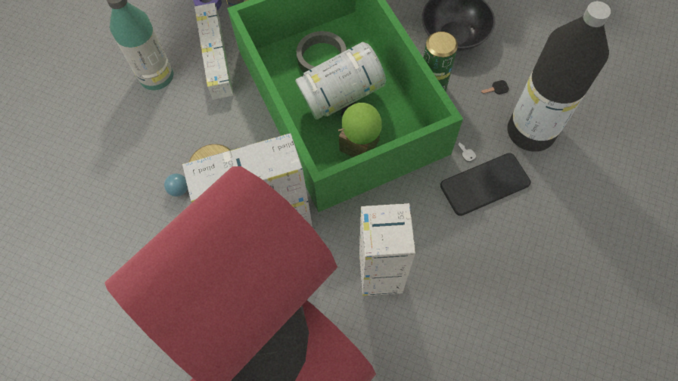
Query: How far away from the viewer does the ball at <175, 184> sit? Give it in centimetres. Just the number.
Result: 96.7
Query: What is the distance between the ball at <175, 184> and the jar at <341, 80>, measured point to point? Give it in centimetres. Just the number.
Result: 33.0
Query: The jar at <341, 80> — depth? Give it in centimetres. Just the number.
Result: 96.8
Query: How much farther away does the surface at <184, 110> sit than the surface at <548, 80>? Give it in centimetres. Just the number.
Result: 22.0
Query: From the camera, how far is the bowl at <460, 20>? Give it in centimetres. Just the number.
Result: 114.2
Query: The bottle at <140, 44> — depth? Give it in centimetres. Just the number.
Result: 97.8
